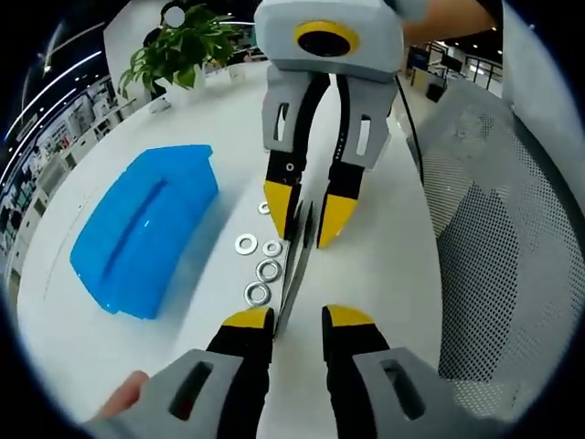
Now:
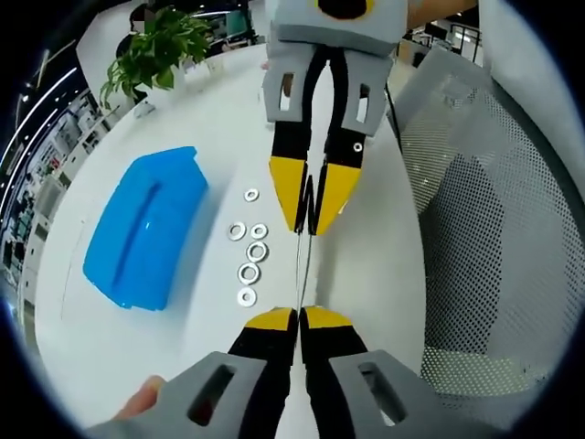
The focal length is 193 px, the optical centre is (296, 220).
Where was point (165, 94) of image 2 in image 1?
[184, 93]
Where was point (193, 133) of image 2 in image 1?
[209, 133]
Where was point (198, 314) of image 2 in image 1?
[193, 330]
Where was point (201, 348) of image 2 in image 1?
hidden
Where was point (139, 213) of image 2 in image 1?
[140, 209]
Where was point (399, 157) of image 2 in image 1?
[420, 184]
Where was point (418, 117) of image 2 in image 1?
[438, 145]
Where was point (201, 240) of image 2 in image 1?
[205, 248]
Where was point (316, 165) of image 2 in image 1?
hidden
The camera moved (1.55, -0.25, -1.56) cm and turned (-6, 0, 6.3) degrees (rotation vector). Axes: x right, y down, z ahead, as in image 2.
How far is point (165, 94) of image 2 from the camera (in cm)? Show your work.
Match in image 1: (184, 93)
Lens distortion: too large to triangulate
Estimated depth: about 42.3 cm
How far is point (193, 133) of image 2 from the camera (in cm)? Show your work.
Match in image 1: (209, 133)
Lens distortion: too large to triangulate
Estimated depth: about 29.3 cm
